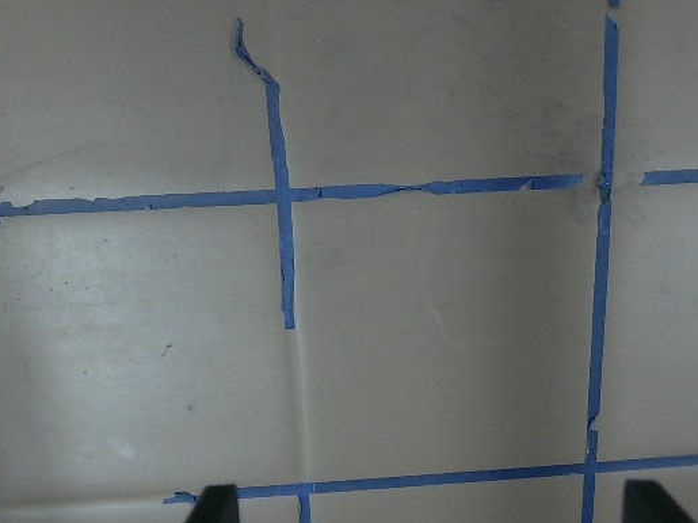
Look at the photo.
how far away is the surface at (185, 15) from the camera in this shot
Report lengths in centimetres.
Around 42.5 cm.
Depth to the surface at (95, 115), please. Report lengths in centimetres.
Around 44.0 cm.
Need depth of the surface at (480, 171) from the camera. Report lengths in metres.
Around 0.450 m.
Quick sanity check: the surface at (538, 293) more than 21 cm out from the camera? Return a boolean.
True
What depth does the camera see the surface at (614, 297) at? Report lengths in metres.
Around 0.474 m.
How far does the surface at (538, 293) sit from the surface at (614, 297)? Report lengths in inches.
Around 2.4 in.
